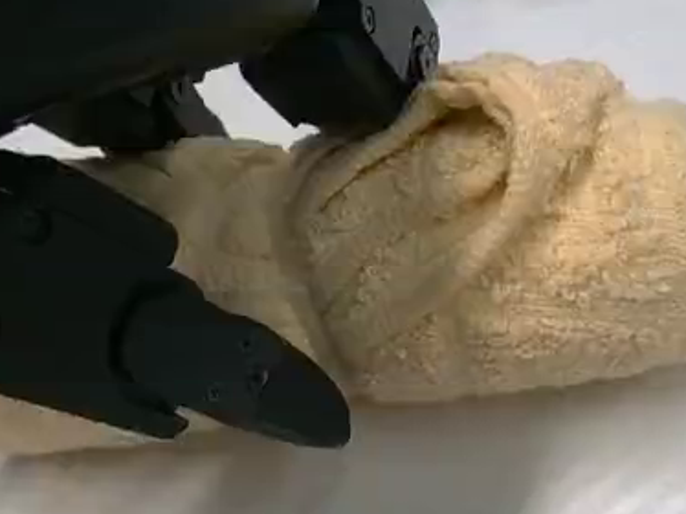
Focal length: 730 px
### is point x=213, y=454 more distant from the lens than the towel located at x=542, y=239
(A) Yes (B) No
A

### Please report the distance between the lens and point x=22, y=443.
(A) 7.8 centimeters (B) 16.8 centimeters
B

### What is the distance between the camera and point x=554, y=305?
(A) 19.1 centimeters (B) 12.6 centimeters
B

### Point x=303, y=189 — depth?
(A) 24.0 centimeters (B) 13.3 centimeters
B

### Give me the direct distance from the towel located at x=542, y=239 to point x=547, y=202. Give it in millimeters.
6 millimeters.

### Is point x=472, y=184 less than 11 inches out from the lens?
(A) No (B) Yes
B

